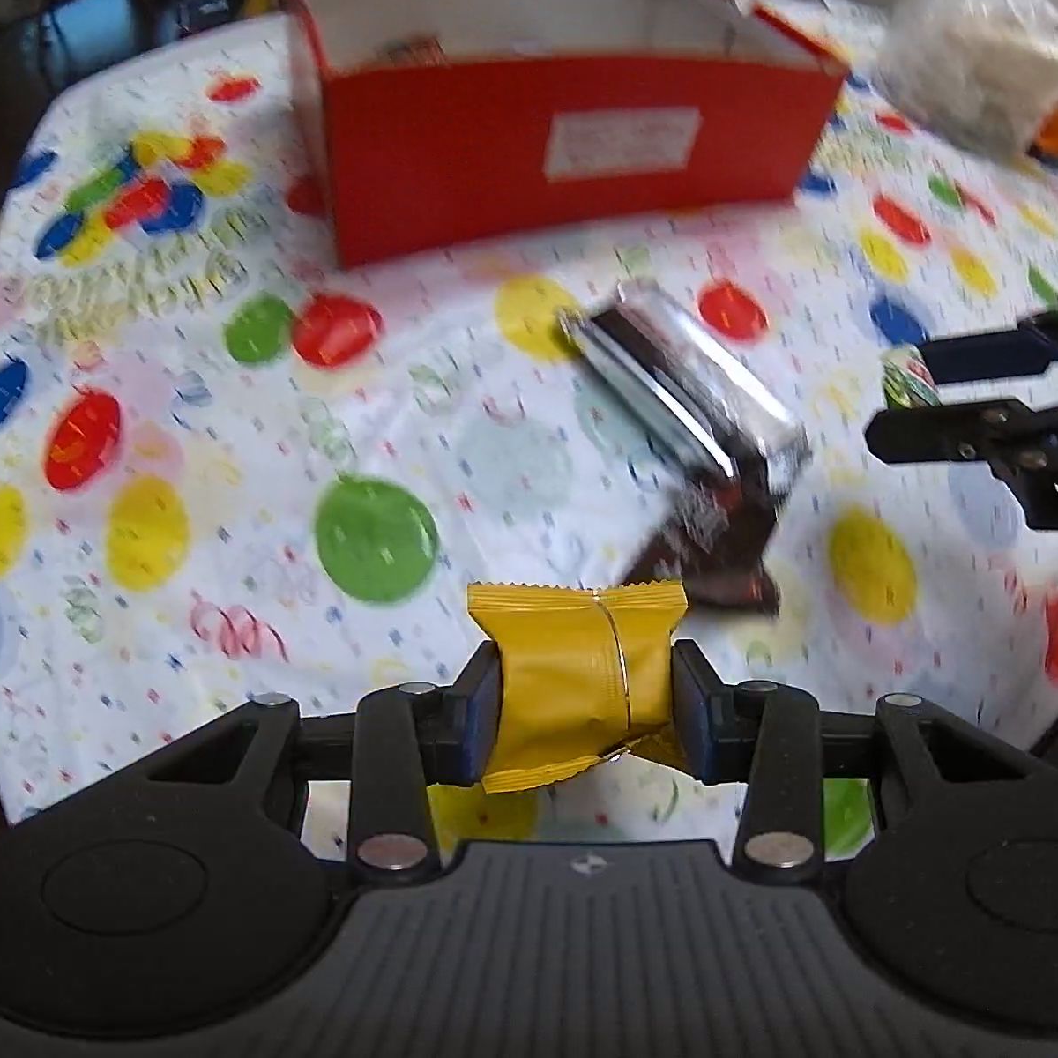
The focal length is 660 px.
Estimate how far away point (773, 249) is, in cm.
35.0
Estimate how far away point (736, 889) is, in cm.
5.5
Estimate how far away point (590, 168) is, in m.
0.296
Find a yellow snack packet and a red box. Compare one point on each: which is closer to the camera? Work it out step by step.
Yellow snack packet: at (586, 661), depth: about 14.1 cm
Red box: at (473, 88), depth: about 22.8 cm
Compare the depths: 14.1 < 22.8
Closer to the camera: yellow snack packet
